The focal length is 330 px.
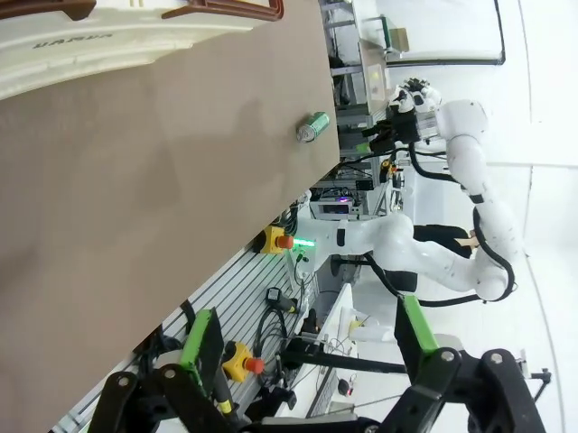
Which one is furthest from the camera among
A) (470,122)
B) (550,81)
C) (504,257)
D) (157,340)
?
(550,81)

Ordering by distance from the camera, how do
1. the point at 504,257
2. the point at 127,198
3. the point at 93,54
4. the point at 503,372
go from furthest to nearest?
the point at 504,257 > the point at 127,198 > the point at 93,54 > the point at 503,372

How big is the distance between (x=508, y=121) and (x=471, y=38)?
3.551 feet

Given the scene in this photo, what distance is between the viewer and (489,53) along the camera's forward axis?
9.680ft

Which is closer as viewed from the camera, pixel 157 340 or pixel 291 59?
pixel 157 340

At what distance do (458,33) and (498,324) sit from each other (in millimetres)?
3226

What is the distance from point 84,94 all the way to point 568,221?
15.880 ft

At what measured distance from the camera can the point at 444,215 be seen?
12.725 ft

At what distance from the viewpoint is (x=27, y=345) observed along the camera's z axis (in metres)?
0.24

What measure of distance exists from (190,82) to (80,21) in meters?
0.35

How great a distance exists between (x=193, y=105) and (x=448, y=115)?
0.59 m

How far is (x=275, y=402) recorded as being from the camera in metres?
0.88

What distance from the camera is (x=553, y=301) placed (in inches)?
102.00

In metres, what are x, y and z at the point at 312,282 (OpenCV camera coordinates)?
(0.093, 0.245, 1.292)

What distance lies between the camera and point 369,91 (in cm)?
230.7

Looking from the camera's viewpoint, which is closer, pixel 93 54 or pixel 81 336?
pixel 93 54

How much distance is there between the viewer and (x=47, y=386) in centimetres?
25.7

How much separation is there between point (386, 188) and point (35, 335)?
2.67 metres

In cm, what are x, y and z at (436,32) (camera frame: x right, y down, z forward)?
(173.3, -222.8, 314.0)

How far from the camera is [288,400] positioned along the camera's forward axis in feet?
2.93

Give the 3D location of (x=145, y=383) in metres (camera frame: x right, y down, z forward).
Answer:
(-0.047, 0.053, 0.091)

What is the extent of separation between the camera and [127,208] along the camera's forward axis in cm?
37.8

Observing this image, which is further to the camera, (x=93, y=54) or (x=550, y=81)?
(x=550, y=81)
